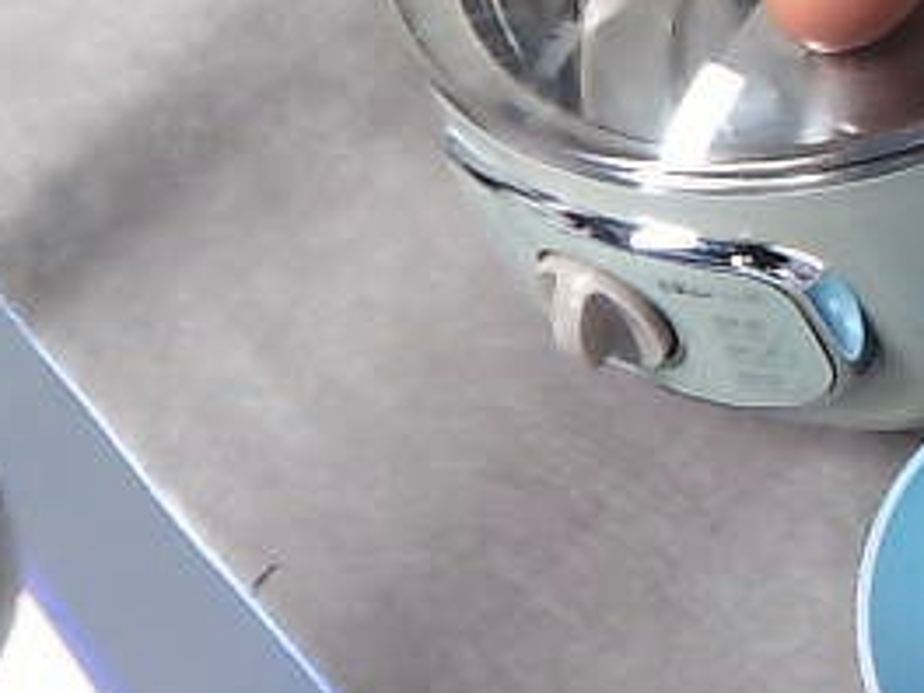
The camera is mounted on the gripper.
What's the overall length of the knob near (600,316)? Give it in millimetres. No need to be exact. 34
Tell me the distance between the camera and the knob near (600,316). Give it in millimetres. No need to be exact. 375
